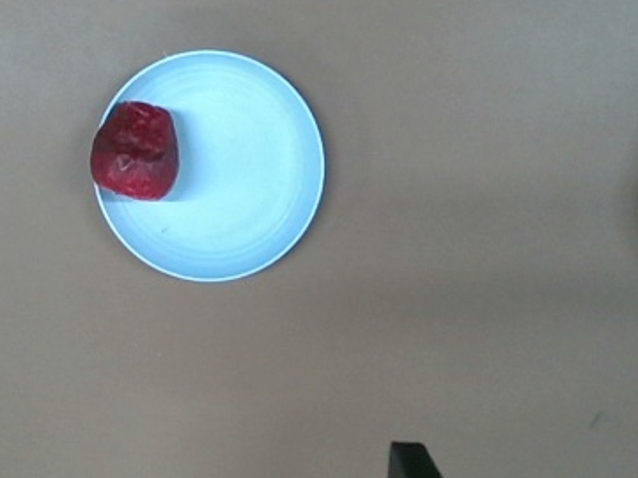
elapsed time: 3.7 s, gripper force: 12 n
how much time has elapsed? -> 3.7 s
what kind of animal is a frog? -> an amphibian
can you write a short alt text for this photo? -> a wrinkled dark red object sits at the left edge of a light blue plate.
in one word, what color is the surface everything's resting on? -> brownish
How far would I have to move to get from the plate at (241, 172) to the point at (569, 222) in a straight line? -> 11.6 inches
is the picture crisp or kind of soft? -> a bit soft and grainy
